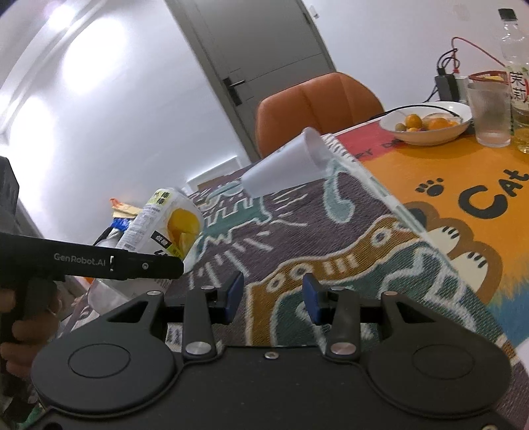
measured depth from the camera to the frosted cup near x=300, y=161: 360 mm
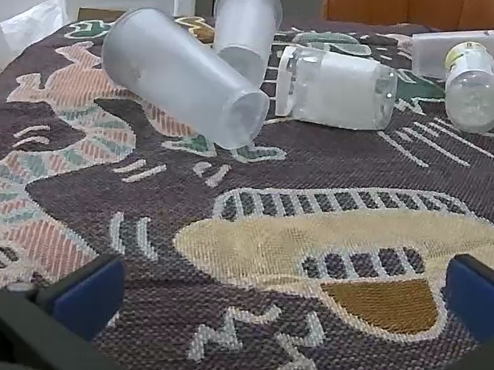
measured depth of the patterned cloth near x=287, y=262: 280 mm
